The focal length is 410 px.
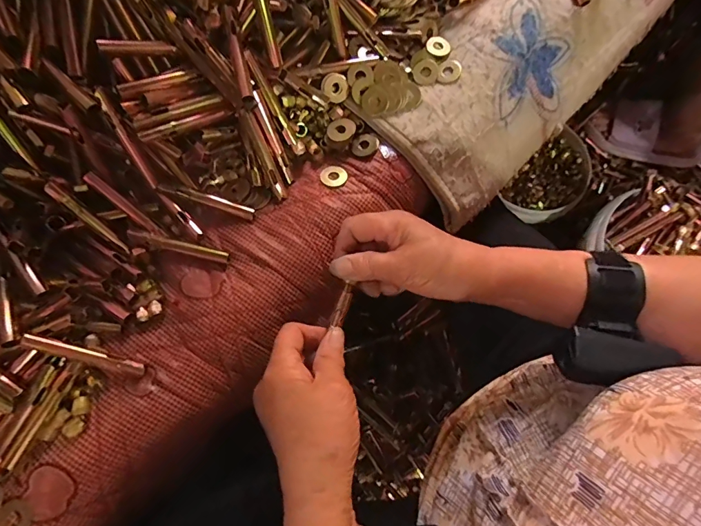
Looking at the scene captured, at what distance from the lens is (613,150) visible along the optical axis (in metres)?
0.846

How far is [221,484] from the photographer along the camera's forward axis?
0.355 meters

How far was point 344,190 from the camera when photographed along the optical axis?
14.71 inches

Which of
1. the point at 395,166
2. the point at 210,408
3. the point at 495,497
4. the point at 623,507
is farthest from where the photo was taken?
the point at 395,166

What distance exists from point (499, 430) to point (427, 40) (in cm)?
36.8

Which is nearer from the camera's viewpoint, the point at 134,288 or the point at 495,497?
the point at 495,497

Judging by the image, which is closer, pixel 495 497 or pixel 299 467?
pixel 299 467

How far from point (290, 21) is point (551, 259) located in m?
0.301

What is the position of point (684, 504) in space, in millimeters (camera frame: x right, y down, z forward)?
(153, 110, 188)

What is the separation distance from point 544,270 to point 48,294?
1.222 feet

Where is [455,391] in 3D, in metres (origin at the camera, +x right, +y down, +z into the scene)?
(0.161, 0.196, 0.628)

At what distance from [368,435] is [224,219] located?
38.5 cm

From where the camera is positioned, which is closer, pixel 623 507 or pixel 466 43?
pixel 623 507

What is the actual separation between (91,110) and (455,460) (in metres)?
0.392

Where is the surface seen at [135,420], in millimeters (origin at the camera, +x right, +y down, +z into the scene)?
(-167, 122, 319)

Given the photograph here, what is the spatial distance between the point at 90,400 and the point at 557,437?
14.12 inches

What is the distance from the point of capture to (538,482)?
0.832ft

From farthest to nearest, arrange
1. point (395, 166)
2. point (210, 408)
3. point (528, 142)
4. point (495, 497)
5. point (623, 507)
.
point (528, 142)
point (395, 166)
point (210, 408)
point (495, 497)
point (623, 507)

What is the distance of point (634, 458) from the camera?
214 millimetres

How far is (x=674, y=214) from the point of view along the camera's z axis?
0.592 metres

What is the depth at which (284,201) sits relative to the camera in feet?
1.226

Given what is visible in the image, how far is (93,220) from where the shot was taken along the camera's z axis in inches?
13.33

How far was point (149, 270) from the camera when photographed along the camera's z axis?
355 mm
